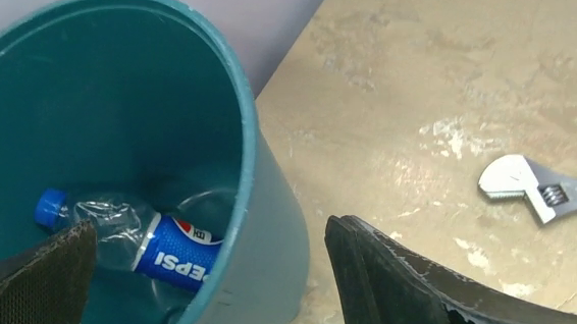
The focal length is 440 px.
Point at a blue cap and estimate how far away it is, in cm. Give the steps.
Pixel: (51, 200)
Opposite edges: (42, 224), (56, 190)
Apparent size = sqrt((56 - 42)^2 + (224 - 190)^2) = 37 px
True size ≈ 2.9 cm
Distance from the camera = focal length * true size / apparent size = 440 * 2.9 / 37 = 34.5 cm
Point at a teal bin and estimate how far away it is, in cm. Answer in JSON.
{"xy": [102, 98], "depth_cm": 36.0}
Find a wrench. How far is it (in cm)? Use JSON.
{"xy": [559, 195], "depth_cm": 37.8}
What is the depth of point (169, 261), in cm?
35.5
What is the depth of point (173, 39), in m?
0.284
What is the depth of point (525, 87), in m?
0.438
